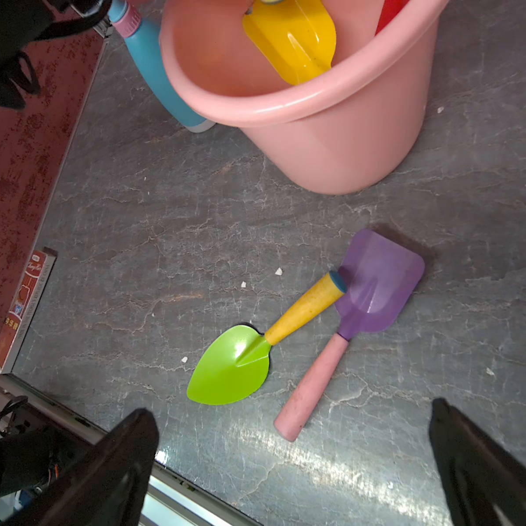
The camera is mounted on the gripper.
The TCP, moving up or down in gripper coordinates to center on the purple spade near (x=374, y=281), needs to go 61 millimetres down.
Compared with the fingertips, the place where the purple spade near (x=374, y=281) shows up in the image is higher.
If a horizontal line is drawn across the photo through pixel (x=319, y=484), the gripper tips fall above it.
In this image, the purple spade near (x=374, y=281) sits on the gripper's right.
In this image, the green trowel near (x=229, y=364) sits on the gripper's left.
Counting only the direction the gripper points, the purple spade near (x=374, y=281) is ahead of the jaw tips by 188 millimetres.
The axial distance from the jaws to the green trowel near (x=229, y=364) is 188 millimetres.
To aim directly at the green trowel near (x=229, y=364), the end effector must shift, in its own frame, down.
